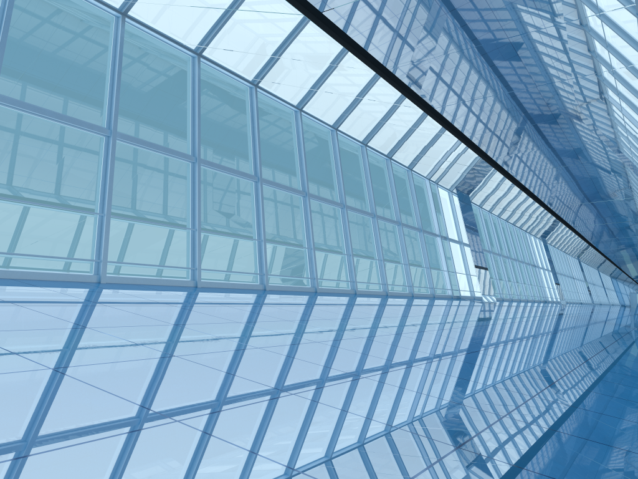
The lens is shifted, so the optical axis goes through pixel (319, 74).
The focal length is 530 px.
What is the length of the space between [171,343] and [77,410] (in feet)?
6.00

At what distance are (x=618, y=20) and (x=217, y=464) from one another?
671 centimetres

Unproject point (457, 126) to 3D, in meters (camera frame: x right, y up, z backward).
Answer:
(2.72, -1.01, -10.39)

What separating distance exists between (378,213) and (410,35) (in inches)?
1292

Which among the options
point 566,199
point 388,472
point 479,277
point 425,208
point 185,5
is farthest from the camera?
point 425,208

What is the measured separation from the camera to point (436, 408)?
3353 millimetres

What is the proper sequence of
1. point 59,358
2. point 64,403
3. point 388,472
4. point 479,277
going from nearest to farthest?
point 388,472, point 64,403, point 59,358, point 479,277

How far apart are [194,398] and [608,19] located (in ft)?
20.8

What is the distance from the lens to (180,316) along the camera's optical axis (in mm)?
5574

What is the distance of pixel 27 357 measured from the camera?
3.13 m

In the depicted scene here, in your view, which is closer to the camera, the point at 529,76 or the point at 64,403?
the point at 64,403

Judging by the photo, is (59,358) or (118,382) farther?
(59,358)

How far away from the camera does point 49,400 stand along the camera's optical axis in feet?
8.06

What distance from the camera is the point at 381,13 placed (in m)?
6.42

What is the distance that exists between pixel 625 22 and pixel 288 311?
6.01 metres

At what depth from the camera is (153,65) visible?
186 feet

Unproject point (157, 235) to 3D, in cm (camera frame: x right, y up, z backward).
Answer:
(-1497, -1484, -4883)

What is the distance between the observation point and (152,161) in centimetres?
5237

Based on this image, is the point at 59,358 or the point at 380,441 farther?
the point at 59,358

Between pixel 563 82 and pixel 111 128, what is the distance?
7.44 metres

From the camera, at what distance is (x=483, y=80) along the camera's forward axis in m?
8.37

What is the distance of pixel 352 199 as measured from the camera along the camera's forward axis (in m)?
39.0

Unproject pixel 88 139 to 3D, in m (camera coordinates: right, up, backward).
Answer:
(-24.22, -6.77, -55.50)
